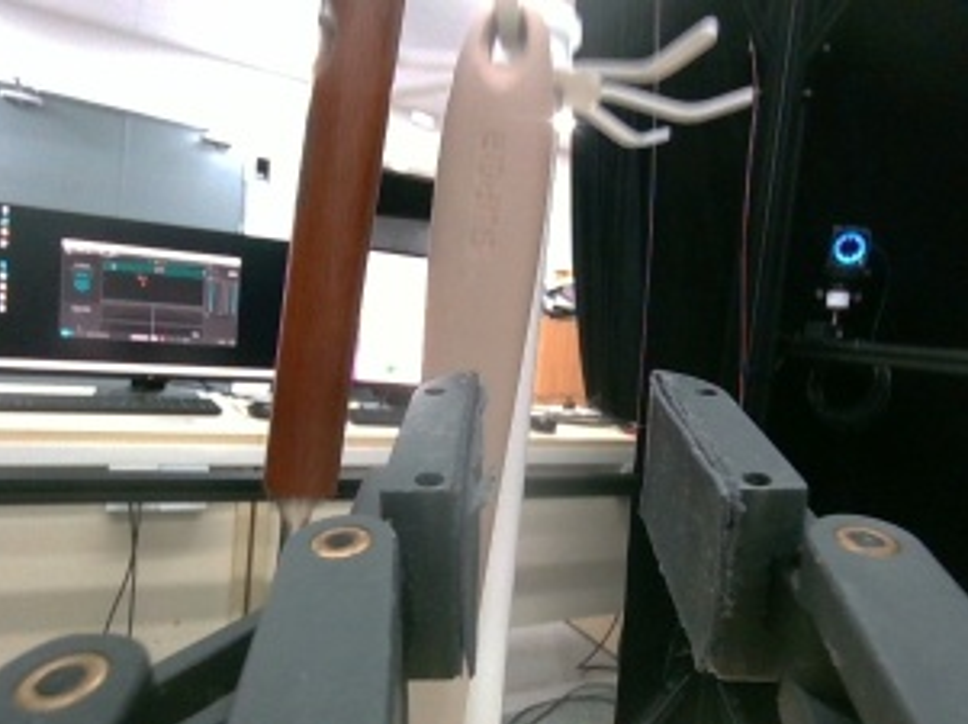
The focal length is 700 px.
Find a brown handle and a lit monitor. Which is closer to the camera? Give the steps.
Brown handle: at (329, 242), depth ≈ 15.1 cm
Lit monitor: at (149, 297), depth ≈ 156.5 cm
Depths: 15.1 < 156.5
Closer: brown handle
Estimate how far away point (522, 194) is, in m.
0.136
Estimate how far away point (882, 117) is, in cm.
128.2
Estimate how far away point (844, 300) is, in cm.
134.1
